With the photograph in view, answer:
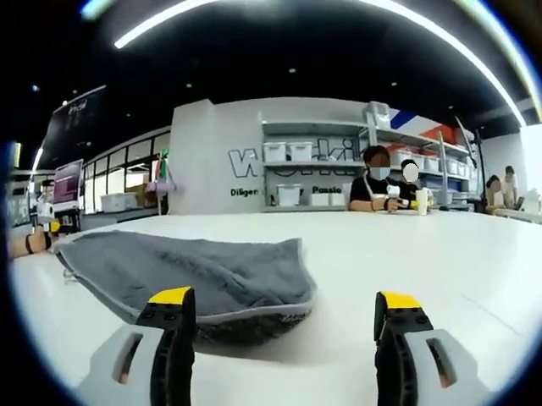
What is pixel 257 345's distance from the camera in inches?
4.32

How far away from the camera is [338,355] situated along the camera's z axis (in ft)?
0.302

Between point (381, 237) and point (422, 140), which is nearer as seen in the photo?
point (381, 237)

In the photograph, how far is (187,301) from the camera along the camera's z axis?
0.082 meters

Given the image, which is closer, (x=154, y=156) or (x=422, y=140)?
(x=422, y=140)

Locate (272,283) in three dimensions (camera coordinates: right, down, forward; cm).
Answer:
(-1.2, 9.0, 20.9)

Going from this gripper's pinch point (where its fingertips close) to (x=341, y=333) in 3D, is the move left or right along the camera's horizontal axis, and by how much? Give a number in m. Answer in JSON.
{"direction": "right", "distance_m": 0.038}

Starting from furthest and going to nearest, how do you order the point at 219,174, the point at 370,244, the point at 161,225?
the point at 219,174 → the point at 161,225 → the point at 370,244

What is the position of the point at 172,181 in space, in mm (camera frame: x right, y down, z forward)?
(-1708, -472, 2370)

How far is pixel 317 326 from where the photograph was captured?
13.1cm

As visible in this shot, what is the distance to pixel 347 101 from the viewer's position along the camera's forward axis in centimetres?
266.5

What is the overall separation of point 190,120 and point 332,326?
3.324 metres

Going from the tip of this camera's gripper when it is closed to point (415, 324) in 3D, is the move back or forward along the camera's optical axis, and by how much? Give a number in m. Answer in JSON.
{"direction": "back", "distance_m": 0.070}

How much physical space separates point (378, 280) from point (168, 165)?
323.3 centimetres

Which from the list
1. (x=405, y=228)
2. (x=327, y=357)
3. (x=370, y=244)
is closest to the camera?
(x=327, y=357)

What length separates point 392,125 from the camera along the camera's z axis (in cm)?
273.3

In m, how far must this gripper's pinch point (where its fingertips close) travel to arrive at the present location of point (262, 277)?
0.112

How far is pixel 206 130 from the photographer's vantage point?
2529 millimetres

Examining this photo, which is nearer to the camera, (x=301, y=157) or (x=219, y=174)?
(x=301, y=157)

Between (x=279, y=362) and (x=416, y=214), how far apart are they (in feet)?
3.432

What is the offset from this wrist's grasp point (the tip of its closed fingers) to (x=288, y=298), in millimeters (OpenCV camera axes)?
(-5, 35, 43)

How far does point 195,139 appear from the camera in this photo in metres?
2.533

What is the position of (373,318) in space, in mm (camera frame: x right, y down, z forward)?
(84, 99, 128)

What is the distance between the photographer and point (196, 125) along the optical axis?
2508mm

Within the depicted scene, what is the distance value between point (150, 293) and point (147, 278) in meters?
0.043

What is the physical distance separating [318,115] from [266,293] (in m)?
3.103

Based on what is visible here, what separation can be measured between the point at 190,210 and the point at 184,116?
168.4 cm
